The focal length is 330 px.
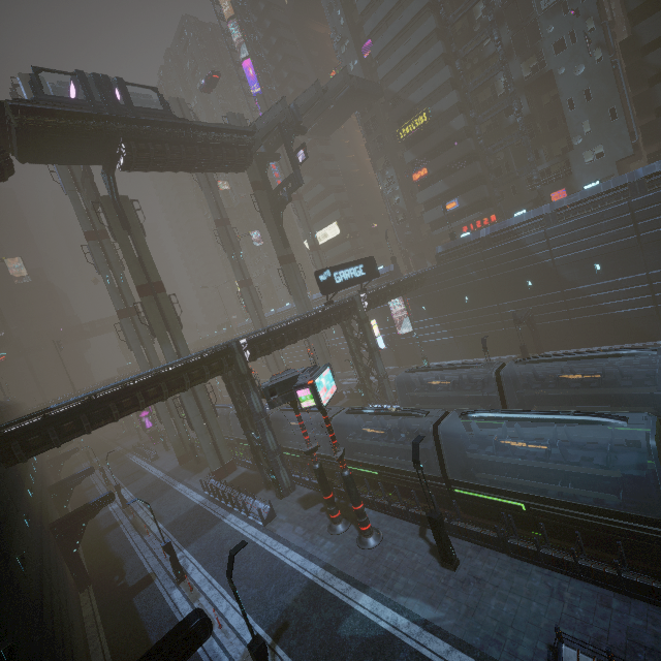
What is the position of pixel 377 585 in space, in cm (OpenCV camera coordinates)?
(208, 1127, 1462)

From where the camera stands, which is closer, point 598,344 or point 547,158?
point 598,344

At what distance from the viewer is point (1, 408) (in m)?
29.9

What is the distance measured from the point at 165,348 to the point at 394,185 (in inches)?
1625

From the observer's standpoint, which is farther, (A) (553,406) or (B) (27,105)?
(B) (27,105)

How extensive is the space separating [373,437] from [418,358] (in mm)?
26749

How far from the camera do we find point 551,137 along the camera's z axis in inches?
1642

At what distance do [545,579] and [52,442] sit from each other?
883 inches

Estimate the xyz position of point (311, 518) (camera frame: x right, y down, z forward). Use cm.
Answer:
(-120, 1183, 2073)

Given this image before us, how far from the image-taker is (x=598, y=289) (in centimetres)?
2950

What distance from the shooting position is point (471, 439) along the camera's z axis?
56.6 ft

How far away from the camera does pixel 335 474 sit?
948 inches

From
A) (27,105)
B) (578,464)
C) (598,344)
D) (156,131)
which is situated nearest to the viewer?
(578,464)

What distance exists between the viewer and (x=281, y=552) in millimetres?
18766

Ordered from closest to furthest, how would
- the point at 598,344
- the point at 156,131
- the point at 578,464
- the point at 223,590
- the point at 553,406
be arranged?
the point at 578,464 → the point at 223,590 → the point at 553,406 → the point at 156,131 → the point at 598,344

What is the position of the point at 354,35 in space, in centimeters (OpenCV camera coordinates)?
(366, -4444, 4981)

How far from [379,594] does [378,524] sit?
4190 millimetres

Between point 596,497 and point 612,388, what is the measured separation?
270 inches

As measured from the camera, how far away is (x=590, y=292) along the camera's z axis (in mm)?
29969

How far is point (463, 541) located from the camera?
1527cm

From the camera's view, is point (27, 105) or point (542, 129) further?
point (542, 129)

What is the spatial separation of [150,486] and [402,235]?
48.2 meters

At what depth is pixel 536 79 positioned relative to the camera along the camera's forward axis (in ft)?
123
